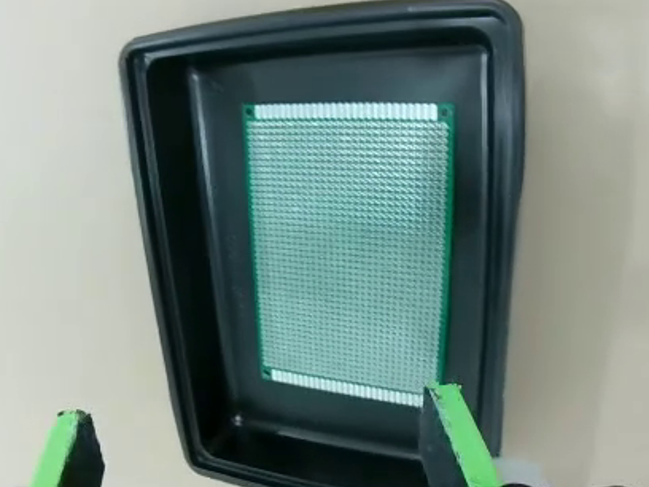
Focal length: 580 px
the spot at pixel (180, 89) distance to camera = 8.4 in
the black tray at (161, 266) camera range = 8.6 in
more remote of the spot at pixel (570, 159) and the green board at (350, 250) = the green board at (350, 250)
the spot at pixel (317, 194) range from camera = 8.5 in
the black tray at (161, 266)–the green board at (350, 250) distance = 2.9 in
depth at the spot at pixel (226, 443) = 9.9 in
